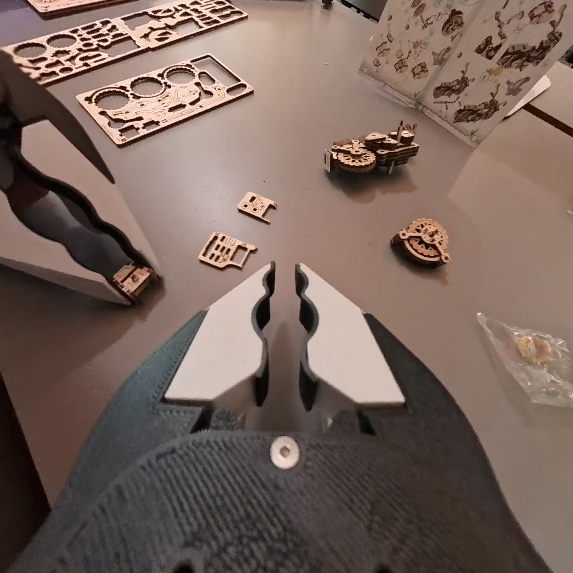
Question: What margin of depth does the stacked gear assembly near x=370, y=151 have over the round geared wooden drum near x=421, y=241? Reply in plain English.
Answer: Roughly 34mm.

Question: What margin of depth does the spot at pixel x=548, y=173 have over the spot at pixel x=354, y=282? Reply in plain English.
Answer: Roughly 73mm.

Question: What margin of depth does the spot at pixel x=66, y=49 have over the spot at pixel x=563, y=256? Reply in plain English.
Answer: Roughly 69mm.

Question: What margin of depth does the spot at pixel x=283, y=426 have over the spot at pixel x=320, y=379? Reply in plain English.
Answer: Roughly 76mm.

Question: Let me know the depth of the spot at pixel x=329, y=212. Reply in plain English.
Answer: It's roughly 218mm from the lens.

